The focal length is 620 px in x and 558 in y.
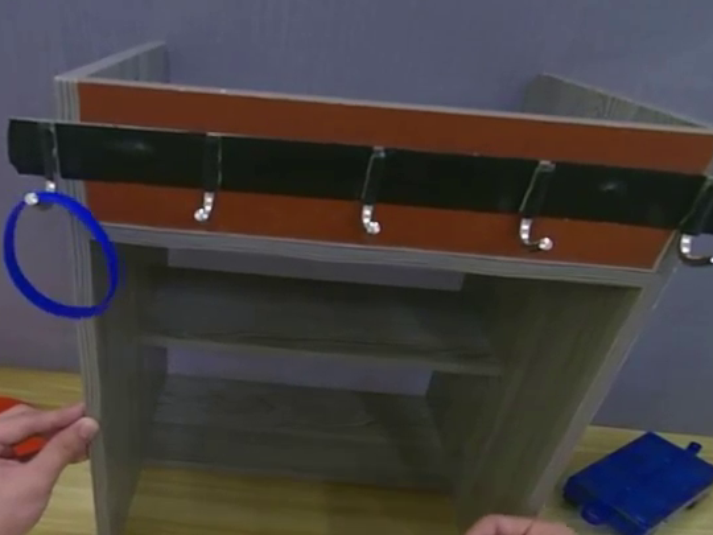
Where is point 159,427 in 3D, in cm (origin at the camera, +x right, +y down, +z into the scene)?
(-20.1, 18.1, 59.6)

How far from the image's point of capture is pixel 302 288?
61.3 cm

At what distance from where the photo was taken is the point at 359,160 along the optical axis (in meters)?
0.315

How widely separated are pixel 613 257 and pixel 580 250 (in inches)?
0.74

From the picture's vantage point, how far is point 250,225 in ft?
1.055

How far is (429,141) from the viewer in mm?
312

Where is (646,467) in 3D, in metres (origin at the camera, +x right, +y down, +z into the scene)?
(0.278, 0.218, 0.638)

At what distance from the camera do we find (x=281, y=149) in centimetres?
30.8

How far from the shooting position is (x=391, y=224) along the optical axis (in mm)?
336

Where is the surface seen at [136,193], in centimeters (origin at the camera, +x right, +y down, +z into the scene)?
(-11.2, -4.3, 30.9)

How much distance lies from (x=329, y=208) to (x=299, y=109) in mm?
55

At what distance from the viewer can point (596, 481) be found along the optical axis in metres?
0.606

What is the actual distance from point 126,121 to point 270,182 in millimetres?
77

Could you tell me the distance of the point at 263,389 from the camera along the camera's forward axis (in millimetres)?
674

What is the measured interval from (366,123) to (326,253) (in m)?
0.080

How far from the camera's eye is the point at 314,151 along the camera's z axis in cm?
31.1

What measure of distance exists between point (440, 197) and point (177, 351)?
0.455m
